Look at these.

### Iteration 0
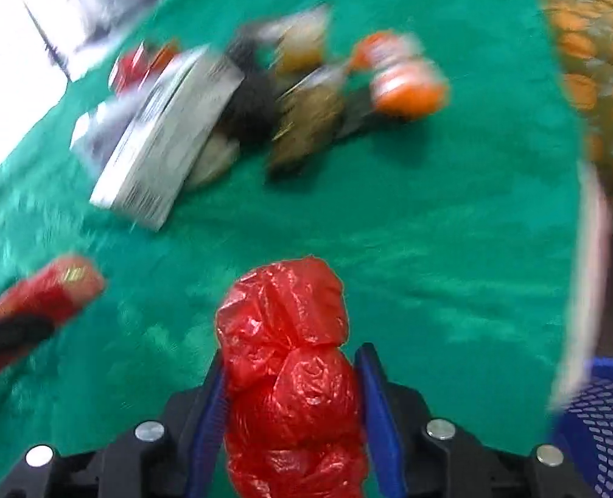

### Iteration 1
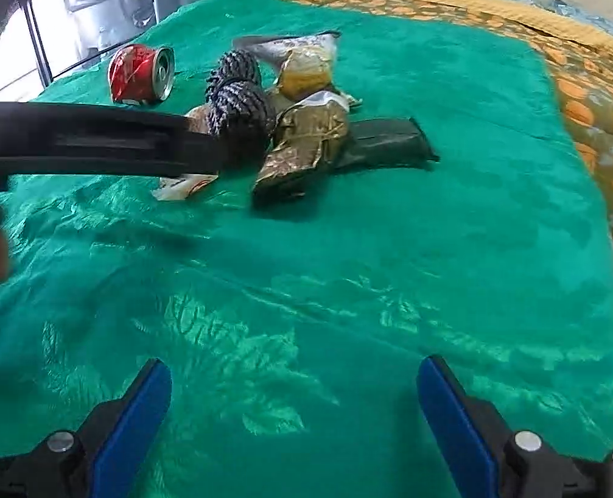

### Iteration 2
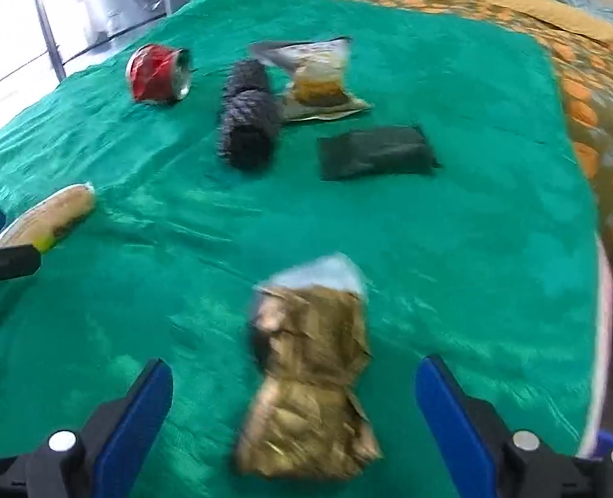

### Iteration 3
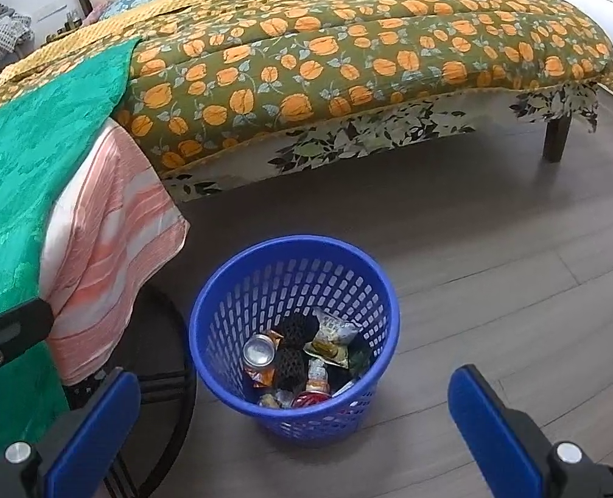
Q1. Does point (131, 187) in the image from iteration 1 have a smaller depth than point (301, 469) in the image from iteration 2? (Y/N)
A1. N

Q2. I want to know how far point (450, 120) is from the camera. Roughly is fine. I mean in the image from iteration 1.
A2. 279 millimeters

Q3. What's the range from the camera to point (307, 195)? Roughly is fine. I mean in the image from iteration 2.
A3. 228 millimeters

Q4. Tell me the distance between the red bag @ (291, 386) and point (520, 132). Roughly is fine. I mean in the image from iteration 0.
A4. 246 millimeters

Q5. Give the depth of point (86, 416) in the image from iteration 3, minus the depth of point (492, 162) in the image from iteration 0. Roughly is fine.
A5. -145 millimeters

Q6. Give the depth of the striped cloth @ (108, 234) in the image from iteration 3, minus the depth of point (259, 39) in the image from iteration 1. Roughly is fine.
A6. 88 millimeters

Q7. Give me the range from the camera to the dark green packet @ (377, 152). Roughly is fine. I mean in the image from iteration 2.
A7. 239 millimeters

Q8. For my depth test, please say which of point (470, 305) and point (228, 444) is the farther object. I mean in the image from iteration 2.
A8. point (470, 305)

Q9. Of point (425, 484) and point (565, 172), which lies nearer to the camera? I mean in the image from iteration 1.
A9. point (425, 484)

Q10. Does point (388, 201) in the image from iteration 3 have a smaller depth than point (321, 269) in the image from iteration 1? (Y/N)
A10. N

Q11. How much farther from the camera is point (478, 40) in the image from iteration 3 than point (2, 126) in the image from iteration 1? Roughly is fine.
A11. 510 millimeters

